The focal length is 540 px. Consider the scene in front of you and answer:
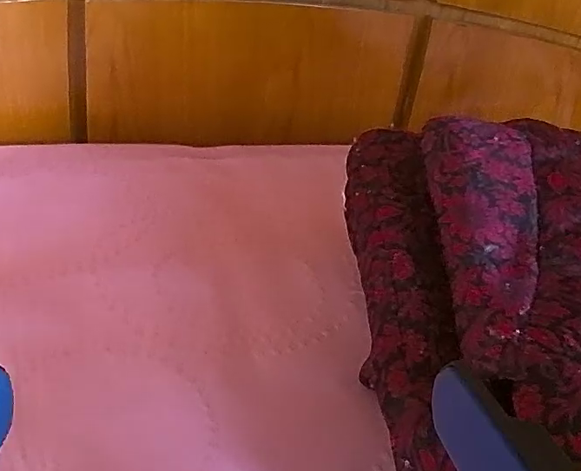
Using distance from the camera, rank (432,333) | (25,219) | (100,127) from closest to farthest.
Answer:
1. (432,333)
2. (25,219)
3. (100,127)

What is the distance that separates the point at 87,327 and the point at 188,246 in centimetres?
9.9

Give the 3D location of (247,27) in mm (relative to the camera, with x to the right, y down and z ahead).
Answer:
(-42, -216, 525)

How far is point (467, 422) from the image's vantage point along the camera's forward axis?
3.89 inches

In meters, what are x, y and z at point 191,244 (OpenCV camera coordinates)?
(-0.068, 0.006, 0.368)

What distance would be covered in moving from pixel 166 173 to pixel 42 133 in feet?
0.690

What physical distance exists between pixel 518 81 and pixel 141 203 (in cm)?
51.3

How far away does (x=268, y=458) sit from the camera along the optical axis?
24.5 cm

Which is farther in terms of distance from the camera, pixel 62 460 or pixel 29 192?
pixel 29 192

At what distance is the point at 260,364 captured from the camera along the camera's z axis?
292mm

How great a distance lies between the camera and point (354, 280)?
36.1cm

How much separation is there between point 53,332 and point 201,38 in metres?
0.358

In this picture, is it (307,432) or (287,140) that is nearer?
(307,432)

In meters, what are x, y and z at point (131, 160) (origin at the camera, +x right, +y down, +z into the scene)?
(-0.137, -0.065, 0.446)

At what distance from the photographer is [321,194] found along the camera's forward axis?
0.444m

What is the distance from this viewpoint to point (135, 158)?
45.1 cm

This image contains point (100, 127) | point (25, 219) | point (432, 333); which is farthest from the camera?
point (100, 127)

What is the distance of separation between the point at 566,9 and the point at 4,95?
69.2cm

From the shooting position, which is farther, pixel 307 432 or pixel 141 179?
pixel 141 179

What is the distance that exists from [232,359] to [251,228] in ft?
0.415

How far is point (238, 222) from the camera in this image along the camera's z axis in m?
0.396

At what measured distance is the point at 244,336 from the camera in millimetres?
306

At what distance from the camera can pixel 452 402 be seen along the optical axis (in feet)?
0.350
